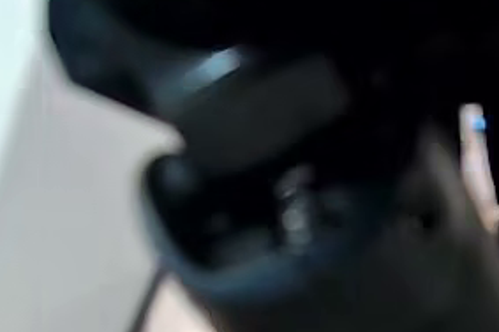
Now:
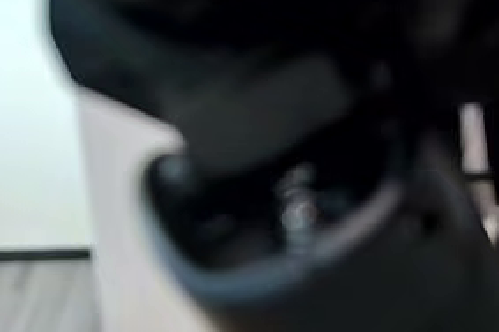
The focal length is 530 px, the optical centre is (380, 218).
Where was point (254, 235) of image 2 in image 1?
on the gripper
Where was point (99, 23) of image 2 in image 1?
on the gripper
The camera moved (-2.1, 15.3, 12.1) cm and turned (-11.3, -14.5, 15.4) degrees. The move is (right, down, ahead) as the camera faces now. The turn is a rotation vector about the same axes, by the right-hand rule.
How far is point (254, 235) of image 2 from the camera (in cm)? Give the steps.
Match in image 1: it moves with the camera, so can't triangulate
Estimated depth ≈ 6.5 cm
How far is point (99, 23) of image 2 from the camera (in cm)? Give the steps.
Match in image 1: it moves with the camera, so can't triangulate
Estimated depth ≈ 5.9 cm
